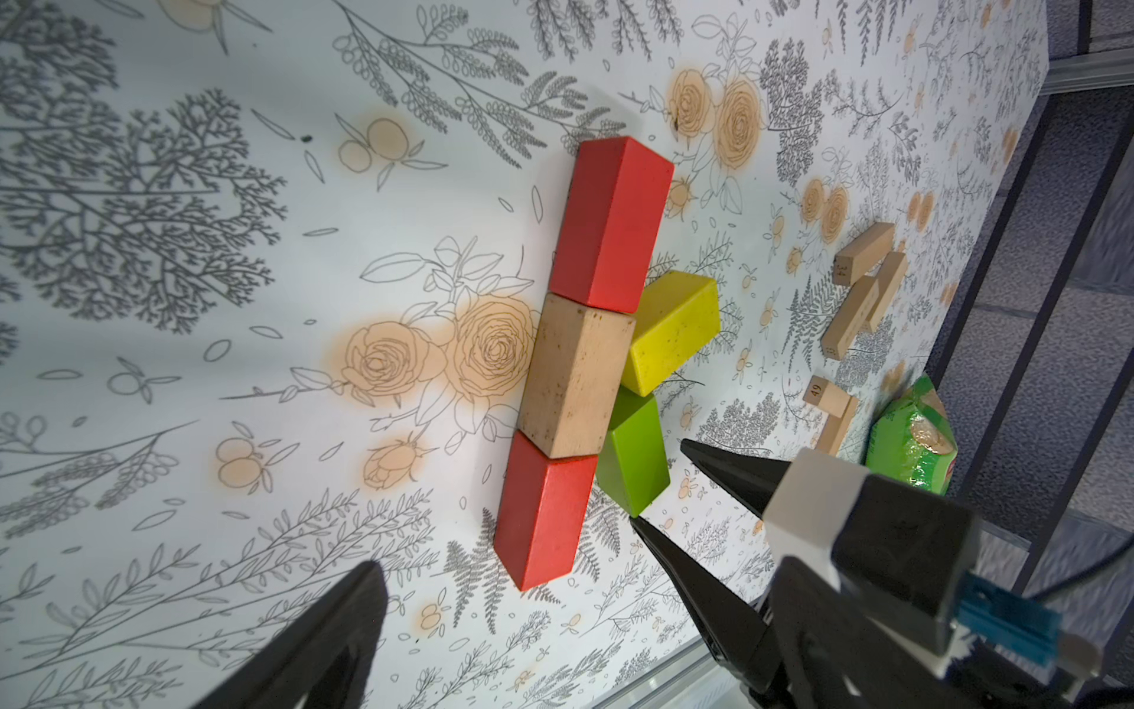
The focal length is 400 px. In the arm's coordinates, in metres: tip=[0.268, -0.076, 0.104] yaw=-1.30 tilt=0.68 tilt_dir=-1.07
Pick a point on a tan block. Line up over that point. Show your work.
Tan block: at (576, 374)
Spot straight below the gripper: (438, 427)
Error right in the image ≈ 0.045 m
Error up in the image ≈ 0.021 m
Image right, in the arm's axes = (cos(yaw), sin(yaw)) = (cos(-1.30), sin(-1.30)) = (0.267, -0.964)
Image up, in the arm's axes = (-sin(yaw), cos(yaw)) = (0.964, 0.267)
Move = error right × image right + error up × image up = 0.045 × (0.267, -0.964) + 0.021 × (0.964, 0.267) = (0.032, -0.038) m
Goal = tip + move = (0.268, -0.076) + (0.032, -0.038) = (0.300, -0.114) m
Distance to move = √(0.032² + (-0.038)²) = 0.050 m
Lined up before the move (within 0.02 m)? 0.050 ≥ 0.02, so no
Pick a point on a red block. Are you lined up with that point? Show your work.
Red block: at (610, 223)
Spot straight below the gripper: (438, 427)
Error right in the image ≈ 0.060 m
Error up in the image ≈ 0.074 m
Image right, in the arm's axes = (cos(yaw), sin(yaw)) = (cos(-1.30), sin(-1.30)) = (0.267, -0.964)
Image up, in the arm's axes = (-sin(yaw), cos(yaw)) = (0.964, 0.267)
Move = error right × image right + error up × image up = 0.060 × (0.267, -0.964) + 0.074 × (0.964, 0.267) = (0.087, -0.038) m
Goal = tip + move = (0.268, -0.076) + (0.087, -0.038) = (0.355, -0.114) m
Distance to move = √(0.087² + (-0.038)²) = 0.095 m
Lined up (within 0.02 m)? 0.095 ≥ 0.02, so no
